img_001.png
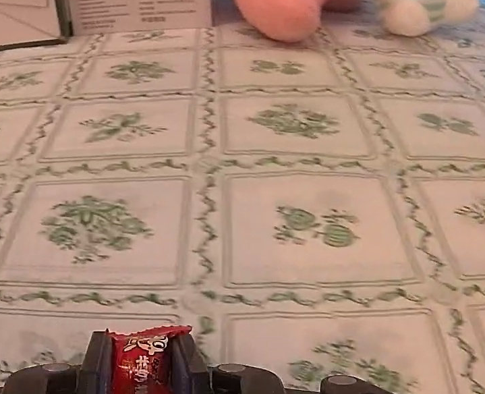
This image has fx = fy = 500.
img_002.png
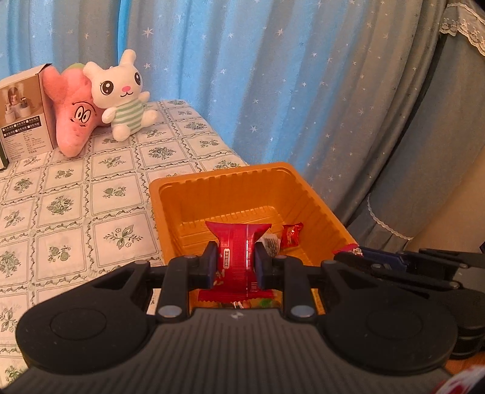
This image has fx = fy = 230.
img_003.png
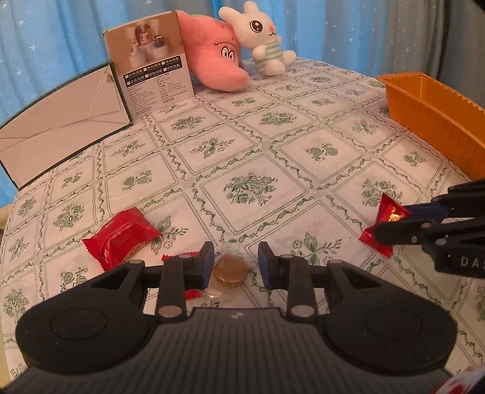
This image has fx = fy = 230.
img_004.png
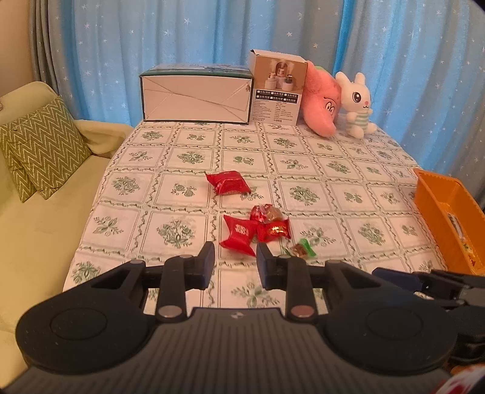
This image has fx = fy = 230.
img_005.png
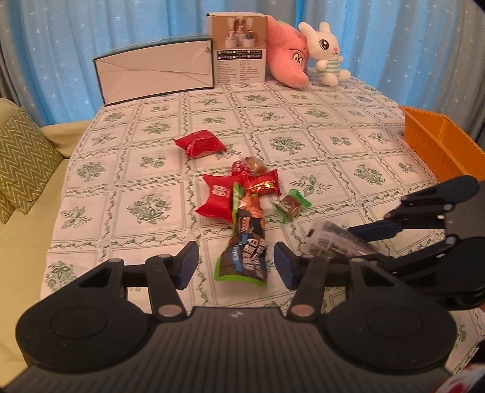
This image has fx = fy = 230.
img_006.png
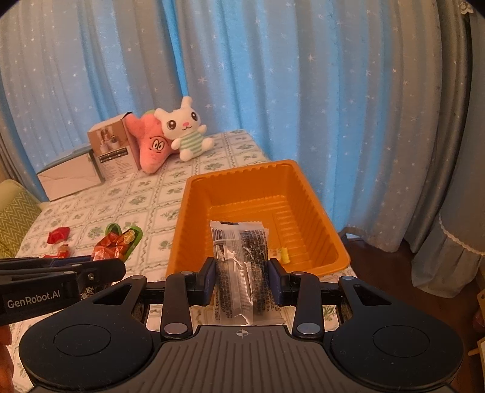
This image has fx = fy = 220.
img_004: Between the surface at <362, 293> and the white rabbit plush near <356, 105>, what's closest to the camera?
the surface at <362, 293>
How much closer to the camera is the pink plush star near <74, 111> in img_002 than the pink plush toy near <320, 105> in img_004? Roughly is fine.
7 inches
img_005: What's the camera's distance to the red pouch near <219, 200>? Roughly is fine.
9 inches
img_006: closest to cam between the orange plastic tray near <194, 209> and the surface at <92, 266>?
the surface at <92, 266>
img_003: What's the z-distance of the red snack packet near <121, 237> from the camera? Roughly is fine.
7 inches
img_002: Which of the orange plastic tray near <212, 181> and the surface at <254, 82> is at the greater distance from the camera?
the surface at <254, 82>
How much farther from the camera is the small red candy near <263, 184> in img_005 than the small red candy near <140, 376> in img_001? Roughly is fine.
5 inches
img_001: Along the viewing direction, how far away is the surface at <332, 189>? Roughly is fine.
10 inches
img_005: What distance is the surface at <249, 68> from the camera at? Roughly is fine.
20 inches
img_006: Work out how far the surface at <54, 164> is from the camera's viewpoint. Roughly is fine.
23 inches
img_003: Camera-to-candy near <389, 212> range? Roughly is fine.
6 inches
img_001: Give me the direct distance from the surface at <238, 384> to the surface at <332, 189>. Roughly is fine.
7 inches
